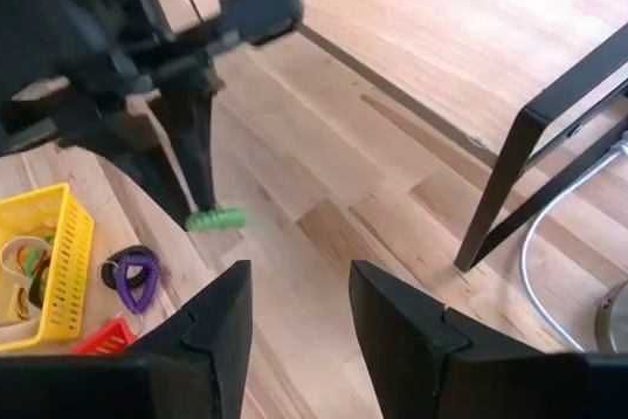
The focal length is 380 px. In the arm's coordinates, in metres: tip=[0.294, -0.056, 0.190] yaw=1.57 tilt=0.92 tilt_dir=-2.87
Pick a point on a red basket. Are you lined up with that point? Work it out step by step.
Red basket: pixel (112, 338)
Spot straight below the gripper: (379, 363)
Offset right in the image: about -0.194 m
Offset up in the image: about 0.018 m
Image right, in the arm's axes = (cos(yaw), sin(yaw)) = (cos(1.57), sin(1.57)) = (0.001, 1.000)
Image up, in the arm's axes = (-sin(yaw), cos(yaw)) = (-1.000, 0.001)
Move = offset right * image right + offset up * image up = -0.194 * (0.001, 1.000) + 0.018 * (-1.000, 0.001) = (-0.018, -0.194) m
New position = tip + move = (0.294, -0.056) + (-0.018, -0.194) = (0.276, -0.250) m
Distance to move = sqrt((-0.018)^2 + (-0.194)^2) = 0.195 m
Lined up (within 0.02 m)? 0.195 >= 0.02, so no
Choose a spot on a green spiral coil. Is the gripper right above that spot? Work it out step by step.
Green spiral coil: pixel (221, 219)
Spot straight below the gripper: (379, 363)
Offset right in the image: about -0.063 m
Offset up in the image: about 0.060 m
Image right, in the arm's axes = (cos(yaw), sin(yaw)) = (cos(1.57), sin(1.57)) = (0.001, 1.000)
Image up, in the arm's axes = (-sin(yaw), cos(yaw)) = (-1.000, 0.001)
Move = offset right * image right + offset up * image up = -0.063 * (0.001, 1.000) + 0.060 * (-1.000, 0.001) = (-0.060, -0.063) m
New position = tip + move = (0.294, -0.056) + (-0.060, -0.063) = (0.234, -0.119) m
Distance to move = sqrt((-0.060)^2 + (-0.063)^2) = 0.087 m
Lined up (within 0.02 m)? 0.087 >= 0.02, so no
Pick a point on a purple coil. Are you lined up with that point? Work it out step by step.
Purple coil: pixel (145, 261)
Spot straight below the gripper: (379, 363)
Offset right in the image: about -0.197 m
Offset up in the image: about 0.092 m
Image right, in the arm's axes = (cos(yaw), sin(yaw)) = (cos(1.57), sin(1.57)) = (0.001, 1.000)
Image up, in the arm's axes = (-sin(yaw), cos(yaw)) = (-1.000, 0.001)
Move = offset right * image right + offset up * image up = -0.197 * (0.001, 1.000) + 0.092 * (-1.000, 0.001) = (-0.092, -0.197) m
New position = tip + move = (0.294, -0.056) + (-0.092, -0.197) = (0.202, -0.253) m
Distance to move = sqrt((-0.092)^2 + (-0.197)^2) = 0.217 m
Lined up (within 0.02 m)? 0.217 >= 0.02, so no
